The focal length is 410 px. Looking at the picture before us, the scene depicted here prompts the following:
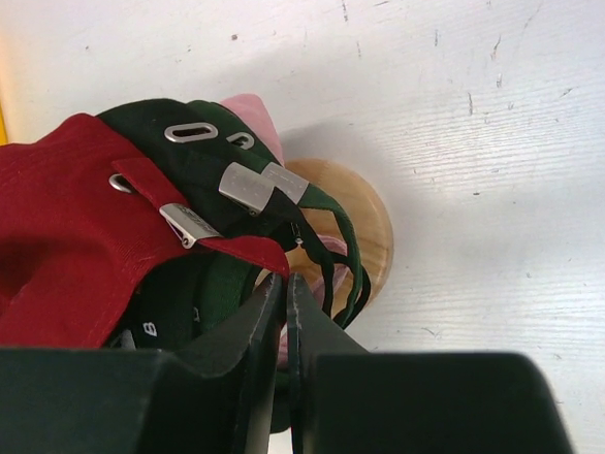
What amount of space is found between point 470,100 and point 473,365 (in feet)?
1.054

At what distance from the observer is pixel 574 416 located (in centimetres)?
30.5

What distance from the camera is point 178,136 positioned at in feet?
0.554

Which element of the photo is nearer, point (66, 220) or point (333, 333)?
point (333, 333)

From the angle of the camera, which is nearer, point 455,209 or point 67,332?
point 67,332

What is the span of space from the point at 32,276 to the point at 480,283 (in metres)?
0.302

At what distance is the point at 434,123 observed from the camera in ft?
1.069

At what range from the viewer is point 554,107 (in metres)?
0.290

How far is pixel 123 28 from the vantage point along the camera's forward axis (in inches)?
17.86

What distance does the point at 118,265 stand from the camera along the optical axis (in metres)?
0.131

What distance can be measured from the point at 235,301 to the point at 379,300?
23.3cm

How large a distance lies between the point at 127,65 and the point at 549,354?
502 millimetres

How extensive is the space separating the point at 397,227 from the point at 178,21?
1.014ft

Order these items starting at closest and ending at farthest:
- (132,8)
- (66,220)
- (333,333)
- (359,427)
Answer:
(359,427)
(333,333)
(66,220)
(132,8)

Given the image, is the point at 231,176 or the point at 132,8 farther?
the point at 132,8

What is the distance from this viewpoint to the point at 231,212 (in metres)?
0.156

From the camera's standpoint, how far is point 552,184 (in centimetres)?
29.5

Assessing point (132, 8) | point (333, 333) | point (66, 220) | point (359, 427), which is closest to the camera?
point (359, 427)

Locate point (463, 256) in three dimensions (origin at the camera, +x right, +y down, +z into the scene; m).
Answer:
(0.131, 0.024, 0.327)

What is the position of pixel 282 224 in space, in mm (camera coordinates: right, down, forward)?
(-9, -1, 183)

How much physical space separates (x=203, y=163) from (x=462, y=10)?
26.0 centimetres

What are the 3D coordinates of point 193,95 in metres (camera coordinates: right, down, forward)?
(-0.113, -0.137, 0.423)

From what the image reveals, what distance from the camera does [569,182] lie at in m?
0.291
